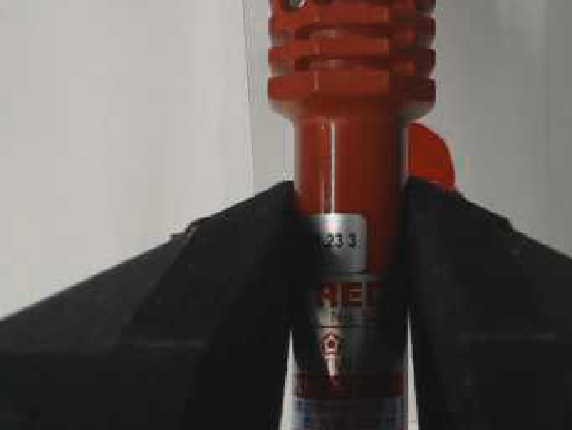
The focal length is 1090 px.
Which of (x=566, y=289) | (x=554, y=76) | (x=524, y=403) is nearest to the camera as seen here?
(x=524, y=403)

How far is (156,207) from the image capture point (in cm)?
23.5

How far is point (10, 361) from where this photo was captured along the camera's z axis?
0.083m

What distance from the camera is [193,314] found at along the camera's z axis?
9.5 centimetres

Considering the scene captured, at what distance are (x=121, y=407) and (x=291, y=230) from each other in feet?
0.235

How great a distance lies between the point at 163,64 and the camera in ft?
0.752

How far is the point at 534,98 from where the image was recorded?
219mm

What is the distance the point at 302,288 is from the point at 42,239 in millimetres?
103

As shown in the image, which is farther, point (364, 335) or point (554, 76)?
point (554, 76)

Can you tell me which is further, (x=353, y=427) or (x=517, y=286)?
(x=353, y=427)

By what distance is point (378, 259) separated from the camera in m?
0.149

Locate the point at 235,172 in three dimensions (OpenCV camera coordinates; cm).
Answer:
(-1.1, -0.9, 23.2)

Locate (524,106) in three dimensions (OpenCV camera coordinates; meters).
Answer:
(0.048, -0.022, 0.219)

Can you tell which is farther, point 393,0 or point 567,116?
point 567,116

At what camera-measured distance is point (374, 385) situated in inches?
5.81

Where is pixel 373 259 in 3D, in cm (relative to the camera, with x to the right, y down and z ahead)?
(1.2, 0.6, 14.9)

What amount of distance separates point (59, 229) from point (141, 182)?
21mm

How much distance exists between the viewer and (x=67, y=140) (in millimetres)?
234

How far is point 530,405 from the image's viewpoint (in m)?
0.076

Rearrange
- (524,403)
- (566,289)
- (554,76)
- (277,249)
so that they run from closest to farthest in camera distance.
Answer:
(524,403) → (566,289) → (277,249) → (554,76)

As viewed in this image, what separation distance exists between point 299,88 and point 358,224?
2.0 cm

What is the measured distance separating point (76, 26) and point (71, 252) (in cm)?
4.9
